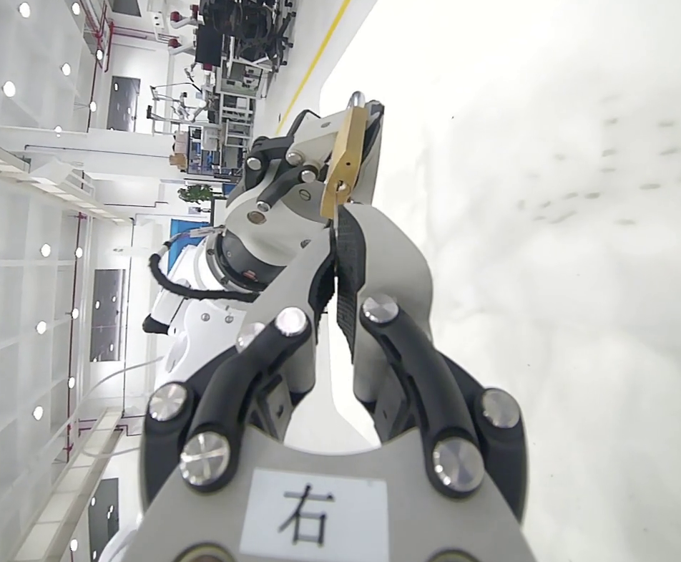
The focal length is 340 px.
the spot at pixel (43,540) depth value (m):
3.884
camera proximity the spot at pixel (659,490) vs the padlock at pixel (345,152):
padlock at pixel (345,152)
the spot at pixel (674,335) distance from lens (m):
0.170
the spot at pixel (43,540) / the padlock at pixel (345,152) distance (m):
6.004
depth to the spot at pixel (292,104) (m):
3.412
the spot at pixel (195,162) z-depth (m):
4.536
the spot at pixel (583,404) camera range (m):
0.220
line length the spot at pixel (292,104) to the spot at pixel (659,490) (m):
3.834
